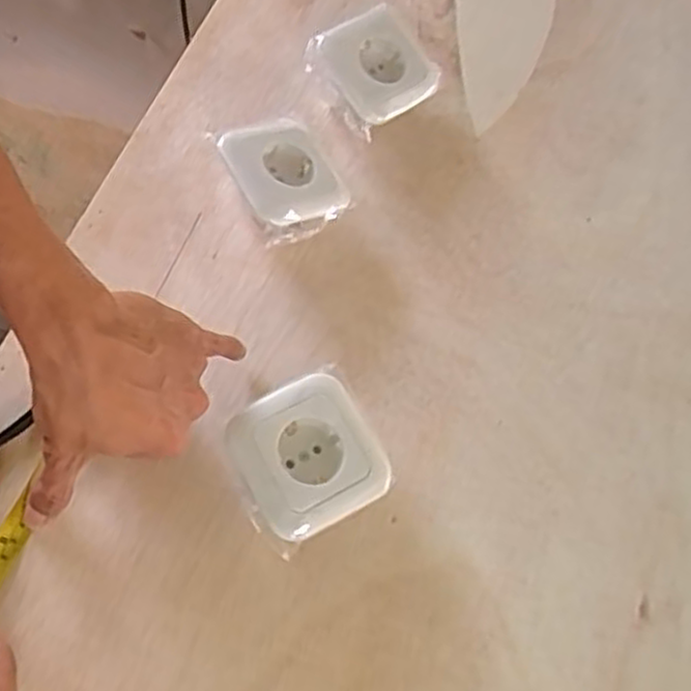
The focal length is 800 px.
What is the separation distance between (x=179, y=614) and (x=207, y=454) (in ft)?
0.305

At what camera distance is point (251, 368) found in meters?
0.530

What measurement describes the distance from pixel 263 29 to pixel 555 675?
1.634 feet

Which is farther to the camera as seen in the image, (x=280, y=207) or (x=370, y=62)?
(x=370, y=62)

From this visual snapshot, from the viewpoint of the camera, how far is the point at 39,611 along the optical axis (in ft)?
1.440

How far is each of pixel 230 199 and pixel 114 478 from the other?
8.46 inches

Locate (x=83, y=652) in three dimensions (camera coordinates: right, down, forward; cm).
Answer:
(-14.6, 16.9, 43.9)

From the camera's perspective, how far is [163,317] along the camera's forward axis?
1.411 feet

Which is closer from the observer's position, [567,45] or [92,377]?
[92,377]

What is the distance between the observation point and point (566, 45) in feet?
2.260

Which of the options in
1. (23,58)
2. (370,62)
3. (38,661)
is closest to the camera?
(38,661)

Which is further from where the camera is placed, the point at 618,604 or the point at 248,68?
the point at 248,68

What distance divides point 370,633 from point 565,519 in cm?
14.3

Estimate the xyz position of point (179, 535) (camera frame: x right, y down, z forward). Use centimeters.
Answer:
(-10.0, 11.2, 47.8)

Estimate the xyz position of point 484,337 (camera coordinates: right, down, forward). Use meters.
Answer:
(0.091, -0.008, 0.573)

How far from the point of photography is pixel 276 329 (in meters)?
0.540

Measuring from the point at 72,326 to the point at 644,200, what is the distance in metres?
0.450

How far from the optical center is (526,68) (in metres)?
0.660

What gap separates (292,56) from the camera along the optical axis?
0.625 metres

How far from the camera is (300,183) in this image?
554mm

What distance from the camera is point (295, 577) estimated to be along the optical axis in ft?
1.590

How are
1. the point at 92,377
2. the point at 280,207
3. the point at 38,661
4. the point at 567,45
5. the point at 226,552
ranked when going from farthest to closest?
the point at 567,45, the point at 280,207, the point at 226,552, the point at 38,661, the point at 92,377

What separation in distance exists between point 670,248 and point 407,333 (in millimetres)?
212
